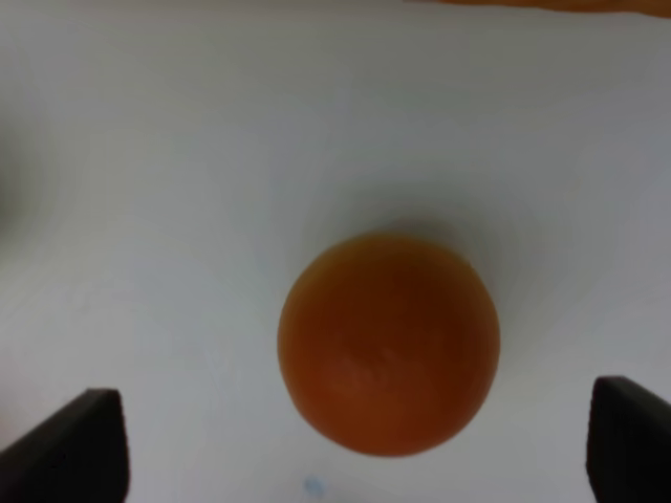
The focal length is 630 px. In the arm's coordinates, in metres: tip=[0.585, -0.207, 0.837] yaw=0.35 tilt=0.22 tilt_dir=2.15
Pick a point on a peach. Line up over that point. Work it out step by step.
Peach: pixel (387, 340)
Where the gripper would land: (360, 326)
Offset right in the picture ≈ 0.007 m
Offset up in the picture ≈ -0.004 m
Picture right, in the arm's axes = (cos(yaw), sin(yaw)) = (cos(0.35), sin(0.35)) = (0.939, 0.343)
Picture up, in the arm's axes = (-sin(yaw), cos(yaw)) = (-0.343, 0.939)
Move = offset right × picture right + offset up × picture up = 0.007 × (0.939, 0.343) + (-0.004) × (-0.343, 0.939) = (0.008, -0.001) m
Goal = tip + move = (0.585, -0.207) + (0.008, -0.001) = (0.593, -0.208) m
Length of the move = √(0.008² + (-0.001)²) = 0.008 m
Already lined up (within 0.02 m)? 0.008 < 0.02, so yes
